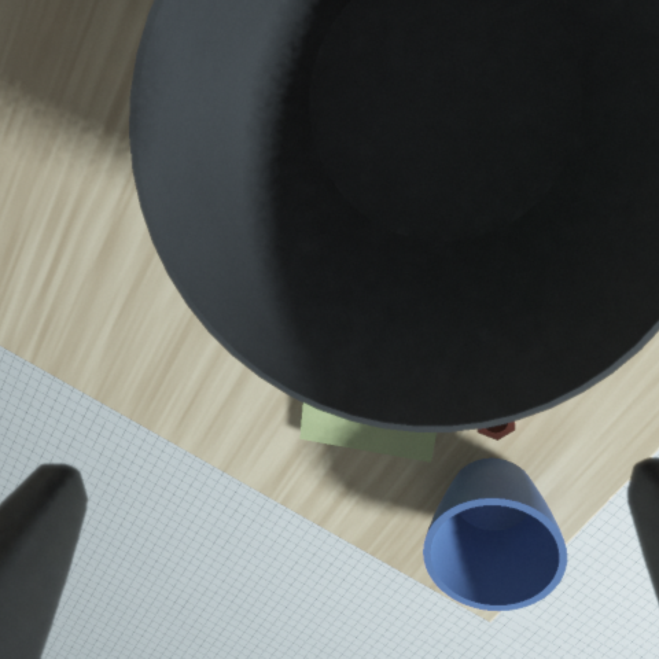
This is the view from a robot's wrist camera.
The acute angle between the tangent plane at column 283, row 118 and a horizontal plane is 73 degrees.
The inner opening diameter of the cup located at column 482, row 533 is 61 millimetres.
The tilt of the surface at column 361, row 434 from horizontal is 0 degrees.
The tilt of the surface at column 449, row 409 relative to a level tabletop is 90 degrees.
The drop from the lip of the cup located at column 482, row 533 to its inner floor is 44 millimetres.
